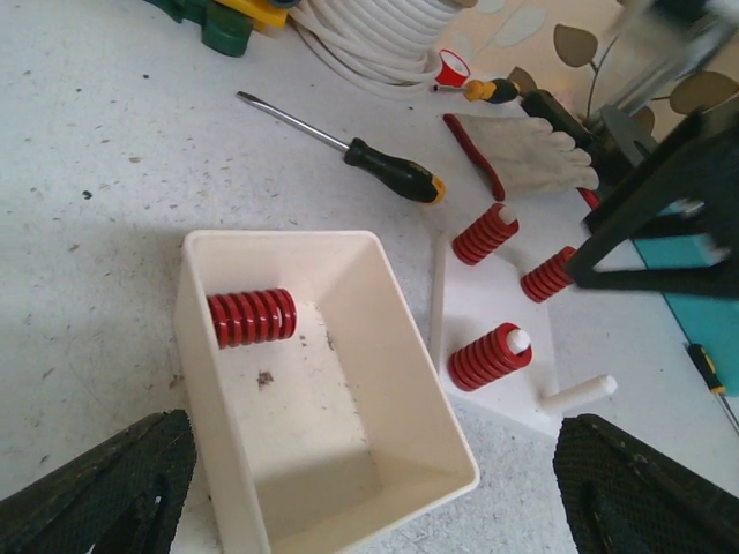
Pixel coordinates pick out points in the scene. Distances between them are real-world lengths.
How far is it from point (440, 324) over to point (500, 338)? 2.5 inches.
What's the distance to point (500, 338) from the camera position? 11.0 inches.
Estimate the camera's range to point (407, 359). 9.5 inches.
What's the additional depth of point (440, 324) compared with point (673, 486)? 10.8 inches.
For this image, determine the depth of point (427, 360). 9.1 inches.
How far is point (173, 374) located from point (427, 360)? 5.2 inches.
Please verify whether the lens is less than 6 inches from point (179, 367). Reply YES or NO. NO.
